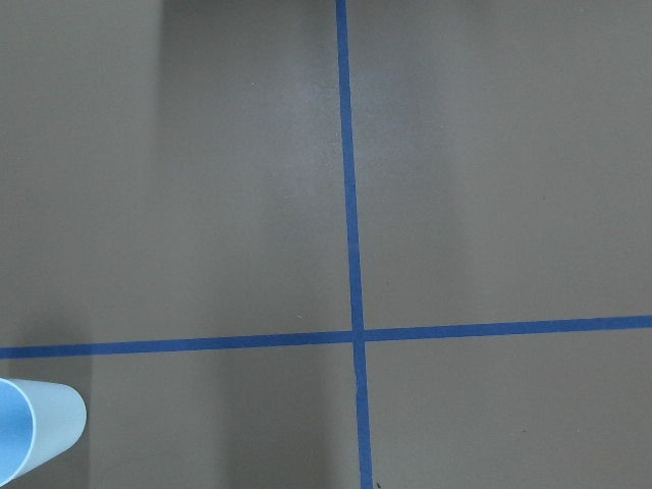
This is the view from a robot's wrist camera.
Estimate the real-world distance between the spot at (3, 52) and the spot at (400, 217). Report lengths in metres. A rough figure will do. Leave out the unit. 0.44
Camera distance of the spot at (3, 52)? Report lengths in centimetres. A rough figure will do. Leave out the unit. 49
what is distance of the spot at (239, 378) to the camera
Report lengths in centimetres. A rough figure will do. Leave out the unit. 40
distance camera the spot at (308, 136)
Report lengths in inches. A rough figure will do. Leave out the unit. 18
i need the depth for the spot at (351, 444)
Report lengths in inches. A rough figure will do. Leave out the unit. 15
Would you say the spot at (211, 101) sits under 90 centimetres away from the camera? Yes.
